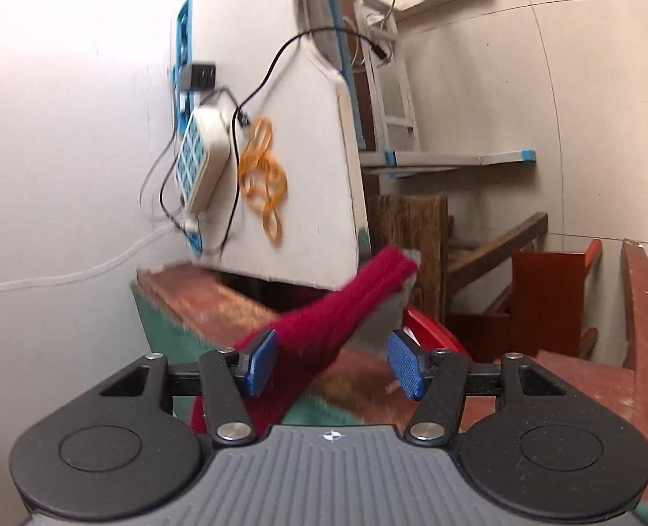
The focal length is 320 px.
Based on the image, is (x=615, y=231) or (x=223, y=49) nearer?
(x=223, y=49)

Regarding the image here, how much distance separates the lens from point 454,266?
0.532 m

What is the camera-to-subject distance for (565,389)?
6.2 centimetres

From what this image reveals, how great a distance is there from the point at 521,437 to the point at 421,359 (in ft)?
0.142

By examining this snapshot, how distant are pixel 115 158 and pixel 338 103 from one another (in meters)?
0.497

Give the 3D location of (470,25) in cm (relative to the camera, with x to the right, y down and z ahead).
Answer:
(38.4, -62.8, 65.6)

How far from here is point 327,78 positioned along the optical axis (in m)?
0.229

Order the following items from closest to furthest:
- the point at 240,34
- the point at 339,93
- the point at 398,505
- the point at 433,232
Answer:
the point at 398,505, the point at 339,93, the point at 240,34, the point at 433,232

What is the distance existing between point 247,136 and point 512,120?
68.0 centimetres

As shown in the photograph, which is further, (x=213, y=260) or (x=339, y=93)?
(x=213, y=260)

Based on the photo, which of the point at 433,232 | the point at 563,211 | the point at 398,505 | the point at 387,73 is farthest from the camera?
the point at 387,73

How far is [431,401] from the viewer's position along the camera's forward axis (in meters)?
0.067

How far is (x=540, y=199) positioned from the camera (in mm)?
677

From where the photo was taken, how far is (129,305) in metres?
0.571

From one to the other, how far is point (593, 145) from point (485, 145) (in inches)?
11.50

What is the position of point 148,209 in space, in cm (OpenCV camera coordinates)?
(-33.7, -10.1, 57.2)

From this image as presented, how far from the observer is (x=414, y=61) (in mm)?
823

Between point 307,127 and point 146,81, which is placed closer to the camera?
point 307,127

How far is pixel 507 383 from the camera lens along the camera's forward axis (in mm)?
71

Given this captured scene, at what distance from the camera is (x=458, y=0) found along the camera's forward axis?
0.645 m

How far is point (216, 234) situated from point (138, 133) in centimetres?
30.3

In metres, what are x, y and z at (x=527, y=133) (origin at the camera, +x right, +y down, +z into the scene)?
(0.489, -0.312, 0.654)

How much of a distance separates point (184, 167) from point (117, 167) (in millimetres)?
214
